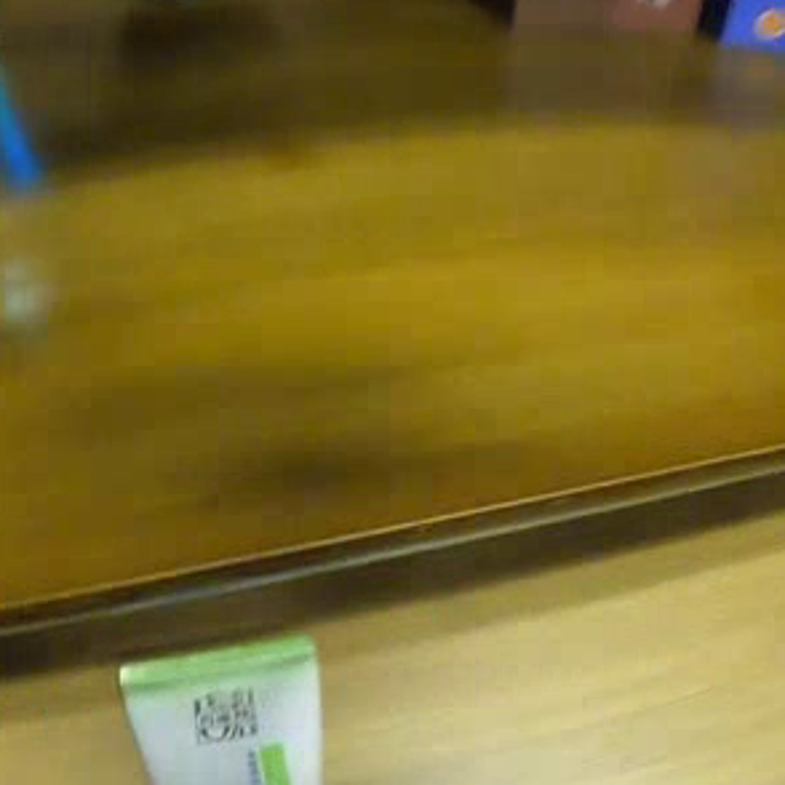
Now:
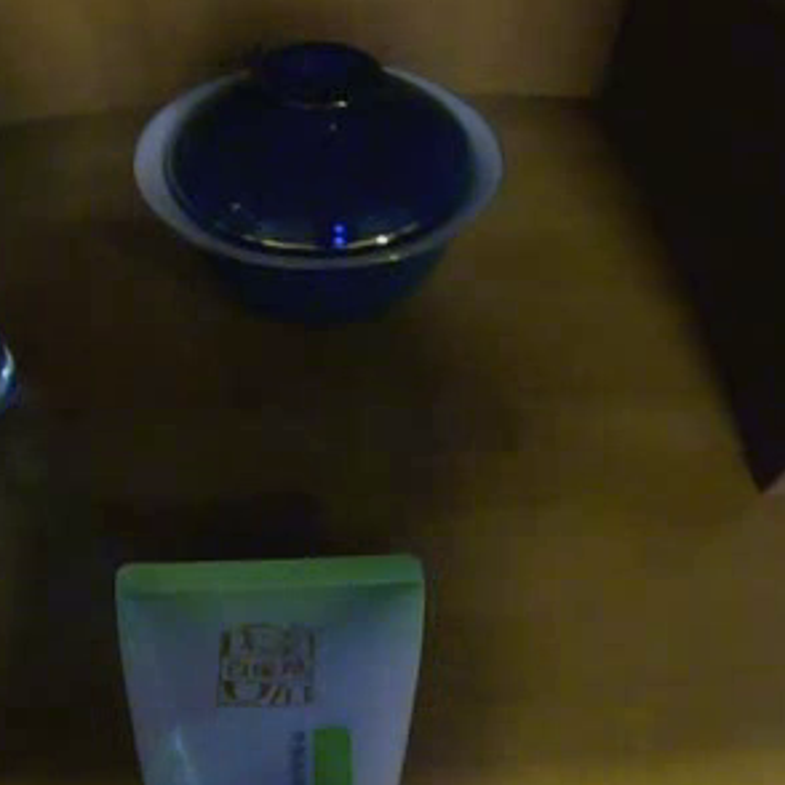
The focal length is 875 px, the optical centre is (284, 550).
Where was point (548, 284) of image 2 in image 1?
out of view
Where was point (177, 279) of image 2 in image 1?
out of view
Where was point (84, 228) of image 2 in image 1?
out of view
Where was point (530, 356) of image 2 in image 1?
out of view
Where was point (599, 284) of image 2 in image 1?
out of view
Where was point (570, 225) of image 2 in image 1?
out of view
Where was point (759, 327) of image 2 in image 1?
out of view
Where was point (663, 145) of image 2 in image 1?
out of view
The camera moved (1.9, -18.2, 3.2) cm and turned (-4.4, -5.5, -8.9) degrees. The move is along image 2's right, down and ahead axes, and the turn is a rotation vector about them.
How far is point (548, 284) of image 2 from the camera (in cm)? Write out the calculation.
Same point in image 1: out of view, so can't triangulate
Estimated depth ≈ 20.6 cm
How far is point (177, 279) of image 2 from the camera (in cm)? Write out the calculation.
Same point in image 1: out of view, so can't triangulate
Estimated depth ≈ 21.6 cm
